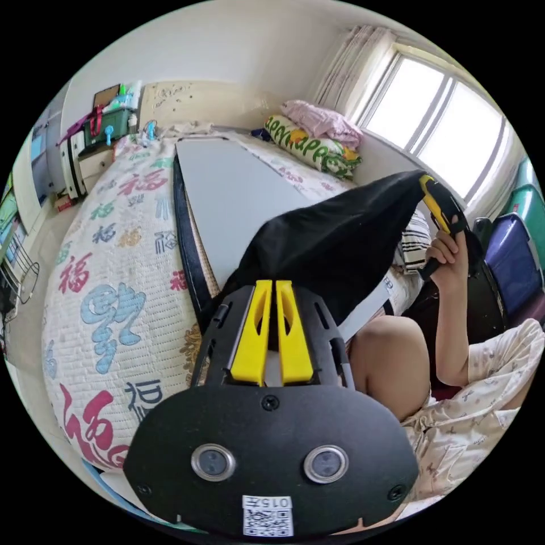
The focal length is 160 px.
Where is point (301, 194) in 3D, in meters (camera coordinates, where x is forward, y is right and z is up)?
(0.720, 0.127, 0.410)

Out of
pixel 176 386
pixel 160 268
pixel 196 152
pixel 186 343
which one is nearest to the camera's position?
pixel 176 386

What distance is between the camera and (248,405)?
1.76 inches

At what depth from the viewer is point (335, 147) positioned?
114.9cm

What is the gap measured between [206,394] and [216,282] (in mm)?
311

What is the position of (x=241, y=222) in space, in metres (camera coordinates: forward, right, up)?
(0.462, -0.104, 0.166)

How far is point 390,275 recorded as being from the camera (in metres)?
0.618

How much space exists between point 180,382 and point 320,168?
68.30 inches

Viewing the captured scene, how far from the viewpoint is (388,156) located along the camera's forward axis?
3.639ft

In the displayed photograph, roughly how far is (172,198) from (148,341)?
1.600ft

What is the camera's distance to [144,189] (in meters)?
0.459

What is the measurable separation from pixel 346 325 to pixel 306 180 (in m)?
0.967

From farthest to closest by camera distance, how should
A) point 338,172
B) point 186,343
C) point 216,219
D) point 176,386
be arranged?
point 338,172
point 216,219
point 186,343
point 176,386

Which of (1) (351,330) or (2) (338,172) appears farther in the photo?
(2) (338,172)

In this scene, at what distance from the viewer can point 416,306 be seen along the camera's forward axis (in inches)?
31.09

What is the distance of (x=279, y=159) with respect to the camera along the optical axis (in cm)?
111.3

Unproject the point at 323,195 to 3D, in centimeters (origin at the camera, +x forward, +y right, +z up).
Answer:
(85.7, 28.7, 49.1)

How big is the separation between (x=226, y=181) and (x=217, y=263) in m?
0.449

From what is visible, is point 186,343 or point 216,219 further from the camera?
point 216,219

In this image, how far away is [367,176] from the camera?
1416 mm

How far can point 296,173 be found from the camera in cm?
96.4

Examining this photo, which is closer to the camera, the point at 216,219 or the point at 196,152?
the point at 216,219

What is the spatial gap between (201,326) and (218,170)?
73.0 cm
